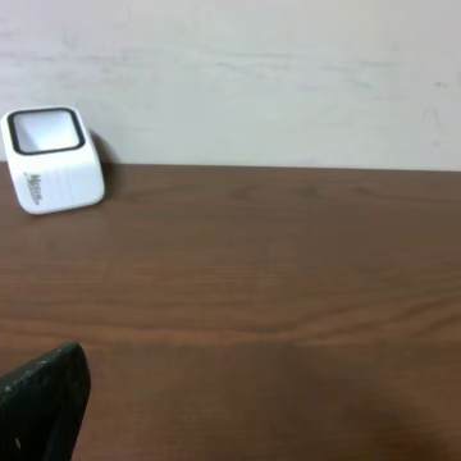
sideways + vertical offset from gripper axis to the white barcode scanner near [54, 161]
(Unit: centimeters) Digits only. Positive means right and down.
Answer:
(-26, 5)
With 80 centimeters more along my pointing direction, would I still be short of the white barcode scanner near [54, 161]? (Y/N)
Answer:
N
